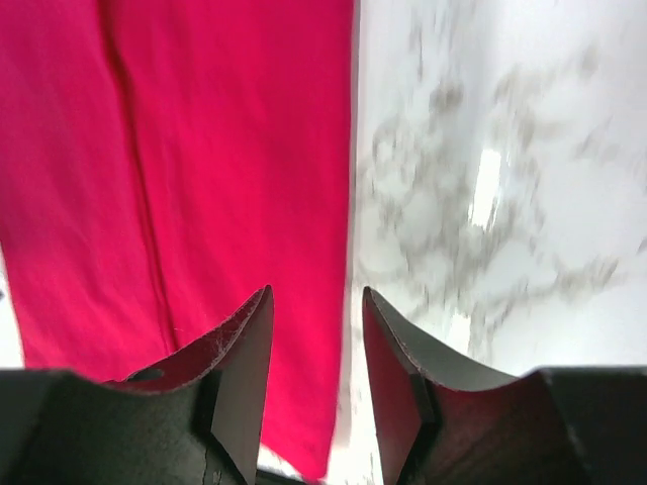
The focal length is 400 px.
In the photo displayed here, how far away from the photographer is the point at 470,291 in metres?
0.180

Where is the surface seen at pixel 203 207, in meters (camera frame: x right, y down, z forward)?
(-0.061, -0.018, 0.203)

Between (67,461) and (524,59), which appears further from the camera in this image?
(524,59)

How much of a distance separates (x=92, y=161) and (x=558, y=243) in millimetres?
234

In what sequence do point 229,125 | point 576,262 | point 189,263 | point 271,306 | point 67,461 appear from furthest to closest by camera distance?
1. point 189,263
2. point 229,125
3. point 576,262
4. point 271,306
5. point 67,461

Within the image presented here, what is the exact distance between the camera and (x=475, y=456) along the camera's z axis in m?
0.050

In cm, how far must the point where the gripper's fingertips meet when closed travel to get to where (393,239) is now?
5.4

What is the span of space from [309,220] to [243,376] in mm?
106

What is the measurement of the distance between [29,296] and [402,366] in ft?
0.916

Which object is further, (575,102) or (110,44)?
(110,44)

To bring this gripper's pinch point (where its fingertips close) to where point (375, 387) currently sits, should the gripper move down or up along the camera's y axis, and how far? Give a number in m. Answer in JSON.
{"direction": "down", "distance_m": 0.021}

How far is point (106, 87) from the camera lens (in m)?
0.197

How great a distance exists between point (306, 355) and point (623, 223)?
154mm

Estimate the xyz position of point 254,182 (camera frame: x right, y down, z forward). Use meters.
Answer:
(-0.032, -0.029, 0.190)

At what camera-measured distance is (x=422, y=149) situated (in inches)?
6.59

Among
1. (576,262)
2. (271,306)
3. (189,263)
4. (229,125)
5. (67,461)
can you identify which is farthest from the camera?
(189,263)

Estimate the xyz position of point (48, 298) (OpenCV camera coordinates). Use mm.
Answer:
(-180, 36, 257)

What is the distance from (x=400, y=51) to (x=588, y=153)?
0.083 metres

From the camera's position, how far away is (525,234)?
166mm

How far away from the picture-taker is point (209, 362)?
8.2 centimetres

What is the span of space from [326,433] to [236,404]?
0.158 meters

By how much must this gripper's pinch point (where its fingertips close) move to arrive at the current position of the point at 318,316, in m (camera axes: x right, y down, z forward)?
(0.001, 0.017, 0.052)

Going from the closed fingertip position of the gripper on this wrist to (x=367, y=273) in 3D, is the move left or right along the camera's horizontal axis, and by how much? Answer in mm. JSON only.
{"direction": "right", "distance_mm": 24}

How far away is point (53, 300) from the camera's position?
256 millimetres

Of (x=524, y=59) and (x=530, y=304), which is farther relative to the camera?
(x=530, y=304)

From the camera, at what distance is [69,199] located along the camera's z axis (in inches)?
8.96

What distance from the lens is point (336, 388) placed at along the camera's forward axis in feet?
0.698
